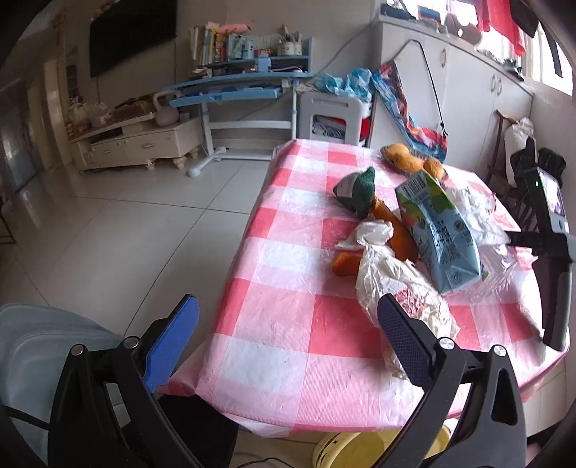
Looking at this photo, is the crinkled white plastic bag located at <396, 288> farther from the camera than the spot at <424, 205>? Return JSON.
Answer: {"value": false}
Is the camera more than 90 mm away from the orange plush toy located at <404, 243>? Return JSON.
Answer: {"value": true}
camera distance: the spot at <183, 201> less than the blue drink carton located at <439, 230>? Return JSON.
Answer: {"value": false}
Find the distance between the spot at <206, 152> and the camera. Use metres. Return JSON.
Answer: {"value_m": 1.363}
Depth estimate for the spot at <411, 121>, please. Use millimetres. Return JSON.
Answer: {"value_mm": 942}
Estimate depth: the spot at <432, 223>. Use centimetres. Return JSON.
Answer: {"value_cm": 17.5}
